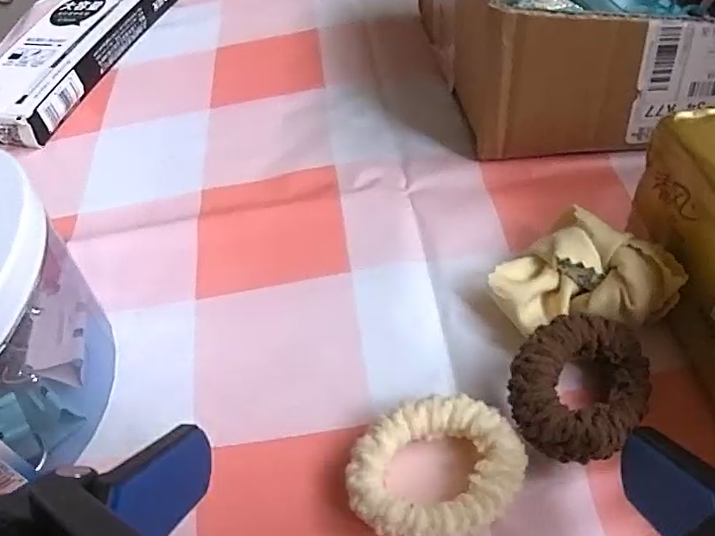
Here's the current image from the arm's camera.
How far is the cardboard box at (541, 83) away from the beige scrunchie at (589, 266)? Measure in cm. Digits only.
7.2
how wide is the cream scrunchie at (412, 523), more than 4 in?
No.
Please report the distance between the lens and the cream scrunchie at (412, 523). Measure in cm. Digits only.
15.3
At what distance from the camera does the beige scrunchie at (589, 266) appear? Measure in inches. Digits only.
7.6
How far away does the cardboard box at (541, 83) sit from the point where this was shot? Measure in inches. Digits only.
8.6
